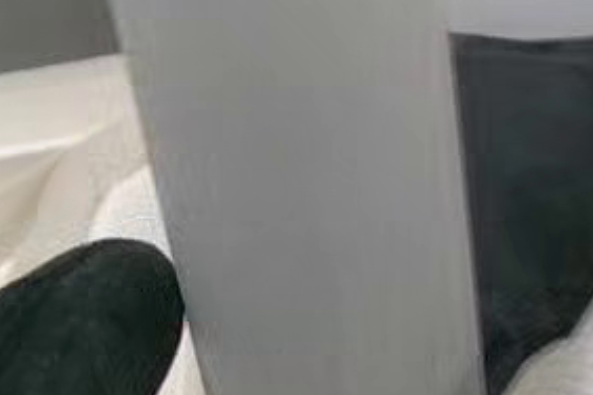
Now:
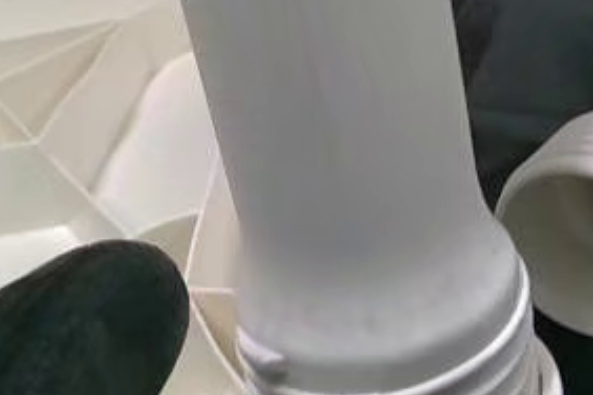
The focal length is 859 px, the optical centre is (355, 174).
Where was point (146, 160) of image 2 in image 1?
hidden
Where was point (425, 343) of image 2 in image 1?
out of view
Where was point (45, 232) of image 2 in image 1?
out of view
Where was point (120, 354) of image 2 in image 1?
on the gripper
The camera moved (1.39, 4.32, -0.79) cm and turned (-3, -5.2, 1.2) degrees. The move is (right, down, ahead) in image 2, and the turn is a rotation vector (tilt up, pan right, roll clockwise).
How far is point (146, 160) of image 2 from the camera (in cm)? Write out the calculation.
In image 1: hidden, so can't triangulate
Depth ≈ 32.2 cm
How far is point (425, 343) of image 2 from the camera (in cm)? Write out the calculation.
In image 1: out of view, so can't triangulate
Depth ≈ 11.6 cm
